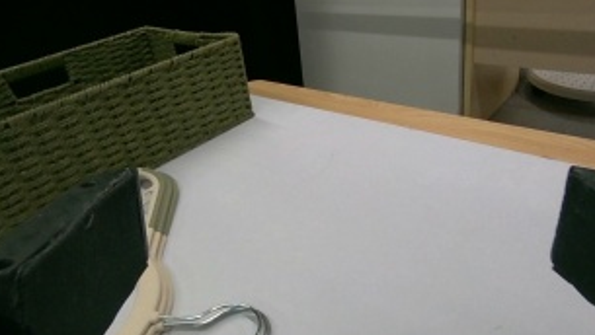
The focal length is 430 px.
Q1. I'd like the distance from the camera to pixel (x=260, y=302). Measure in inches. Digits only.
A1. 12.7

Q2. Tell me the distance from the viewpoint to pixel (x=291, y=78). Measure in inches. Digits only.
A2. 65.6

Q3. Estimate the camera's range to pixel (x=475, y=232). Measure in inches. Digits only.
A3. 13.7

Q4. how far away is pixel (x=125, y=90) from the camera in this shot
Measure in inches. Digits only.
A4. 18.8

